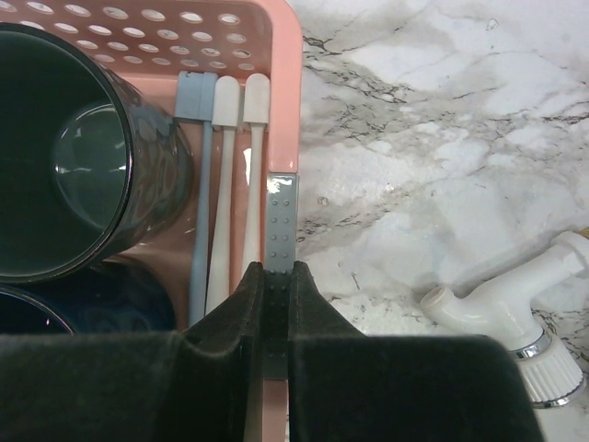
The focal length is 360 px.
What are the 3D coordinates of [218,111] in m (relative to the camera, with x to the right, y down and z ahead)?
(-0.044, -0.062, 0.201)

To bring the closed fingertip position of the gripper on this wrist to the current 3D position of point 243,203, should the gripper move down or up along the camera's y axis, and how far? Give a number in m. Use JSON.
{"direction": "up", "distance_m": 0.032}

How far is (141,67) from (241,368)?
0.185m

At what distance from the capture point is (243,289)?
111mm

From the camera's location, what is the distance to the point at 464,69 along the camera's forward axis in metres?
0.211

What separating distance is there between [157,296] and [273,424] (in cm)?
10.2

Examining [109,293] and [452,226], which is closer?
[109,293]

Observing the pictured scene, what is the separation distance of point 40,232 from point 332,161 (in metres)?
0.155

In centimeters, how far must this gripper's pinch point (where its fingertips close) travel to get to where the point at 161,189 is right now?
6.4

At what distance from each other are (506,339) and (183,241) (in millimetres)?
194

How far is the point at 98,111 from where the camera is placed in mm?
197

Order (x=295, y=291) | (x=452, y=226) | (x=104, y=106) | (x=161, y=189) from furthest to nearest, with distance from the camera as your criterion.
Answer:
(x=452, y=226)
(x=104, y=106)
(x=161, y=189)
(x=295, y=291)

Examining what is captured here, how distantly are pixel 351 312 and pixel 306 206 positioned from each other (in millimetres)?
71

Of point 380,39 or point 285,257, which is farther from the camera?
point 380,39

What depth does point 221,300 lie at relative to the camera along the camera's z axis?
215 millimetres

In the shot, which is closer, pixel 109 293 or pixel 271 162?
pixel 271 162

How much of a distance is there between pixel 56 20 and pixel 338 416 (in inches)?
7.48

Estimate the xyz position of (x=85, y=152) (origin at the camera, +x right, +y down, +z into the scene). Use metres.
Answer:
(-0.119, -0.040, 0.200)

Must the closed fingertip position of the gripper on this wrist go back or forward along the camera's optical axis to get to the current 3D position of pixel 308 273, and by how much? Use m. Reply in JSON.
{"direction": "back", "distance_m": 0.018}

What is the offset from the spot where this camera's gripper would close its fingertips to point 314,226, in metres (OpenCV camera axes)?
(0.016, -0.017, 0.069)

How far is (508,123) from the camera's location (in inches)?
8.40

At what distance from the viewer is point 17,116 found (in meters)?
0.163

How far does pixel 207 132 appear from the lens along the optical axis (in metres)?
0.207

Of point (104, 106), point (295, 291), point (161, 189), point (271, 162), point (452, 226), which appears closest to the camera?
point (295, 291)

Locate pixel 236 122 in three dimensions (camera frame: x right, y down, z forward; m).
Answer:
(-0.034, -0.056, 0.202)

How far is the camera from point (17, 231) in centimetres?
15.8

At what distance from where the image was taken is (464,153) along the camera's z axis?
0.215 m
